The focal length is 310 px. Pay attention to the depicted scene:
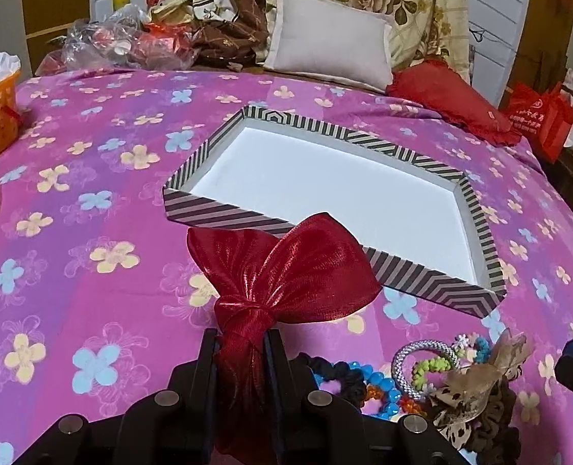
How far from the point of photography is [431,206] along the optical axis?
375 mm

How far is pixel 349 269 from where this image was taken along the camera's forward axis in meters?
0.127

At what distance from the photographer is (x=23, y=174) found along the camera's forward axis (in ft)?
0.978

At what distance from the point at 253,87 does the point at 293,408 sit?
0.631 meters

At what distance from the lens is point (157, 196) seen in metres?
0.302

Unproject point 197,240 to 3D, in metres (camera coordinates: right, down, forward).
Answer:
(-0.038, 0.003, 0.131)

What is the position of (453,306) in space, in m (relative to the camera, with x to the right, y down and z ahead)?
(0.158, 0.063, 0.257)

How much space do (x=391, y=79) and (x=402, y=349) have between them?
3.008 feet

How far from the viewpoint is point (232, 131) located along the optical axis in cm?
39.1

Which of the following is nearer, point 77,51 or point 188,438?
point 188,438

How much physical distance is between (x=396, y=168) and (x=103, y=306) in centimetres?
39.4

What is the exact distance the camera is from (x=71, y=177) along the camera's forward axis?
0.975 feet

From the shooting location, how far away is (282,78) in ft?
2.182

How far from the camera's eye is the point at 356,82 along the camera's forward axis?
2.837 feet

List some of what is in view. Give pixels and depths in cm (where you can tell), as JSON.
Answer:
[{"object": "bracelets", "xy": [423, 376]}, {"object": "red bow", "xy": [285, 274], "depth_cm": 12.3}]

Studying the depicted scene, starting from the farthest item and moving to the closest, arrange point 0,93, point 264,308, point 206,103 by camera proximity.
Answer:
point 206,103 → point 0,93 → point 264,308

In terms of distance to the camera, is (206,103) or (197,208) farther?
(206,103)

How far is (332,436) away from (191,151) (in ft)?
1.211
